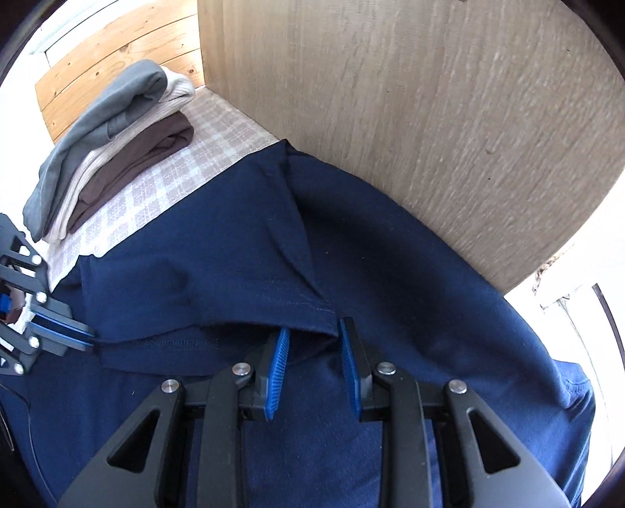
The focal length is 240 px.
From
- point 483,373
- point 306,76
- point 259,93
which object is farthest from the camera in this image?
point 259,93

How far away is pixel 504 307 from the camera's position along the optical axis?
9.2 centimetres

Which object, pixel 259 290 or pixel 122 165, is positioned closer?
pixel 259 290

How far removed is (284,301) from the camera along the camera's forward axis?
10.8cm

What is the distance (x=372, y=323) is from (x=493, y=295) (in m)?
0.067

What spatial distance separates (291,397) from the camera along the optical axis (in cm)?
10.1

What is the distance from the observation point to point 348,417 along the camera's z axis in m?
0.097

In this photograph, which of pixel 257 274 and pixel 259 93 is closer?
pixel 257 274

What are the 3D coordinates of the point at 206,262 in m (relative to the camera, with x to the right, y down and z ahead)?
(-0.056, 0.001, 0.118)

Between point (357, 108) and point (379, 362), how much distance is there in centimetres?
14.4

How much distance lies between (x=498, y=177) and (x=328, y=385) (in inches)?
5.03

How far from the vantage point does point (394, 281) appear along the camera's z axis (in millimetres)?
119

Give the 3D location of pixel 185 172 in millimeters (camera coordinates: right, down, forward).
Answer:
(-130, -88, 209)

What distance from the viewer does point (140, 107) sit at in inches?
6.32

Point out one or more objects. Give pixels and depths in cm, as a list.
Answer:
- wooden panel (430, 117): 9.6 cm
- checked cloth (156, 188): 20.0 cm

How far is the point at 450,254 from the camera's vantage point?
10.9cm

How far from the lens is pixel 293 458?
0.086 m

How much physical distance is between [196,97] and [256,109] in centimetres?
20.5
